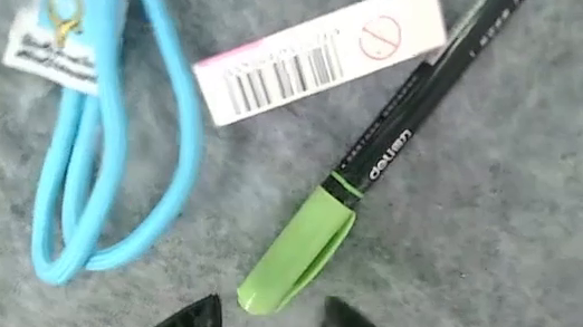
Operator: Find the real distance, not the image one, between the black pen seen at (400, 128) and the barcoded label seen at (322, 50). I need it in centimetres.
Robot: approx 3.1cm
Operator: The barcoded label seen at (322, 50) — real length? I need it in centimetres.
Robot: It's 6.1cm long.
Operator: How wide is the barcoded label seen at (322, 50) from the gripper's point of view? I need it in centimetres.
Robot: Looks like 1.6cm.
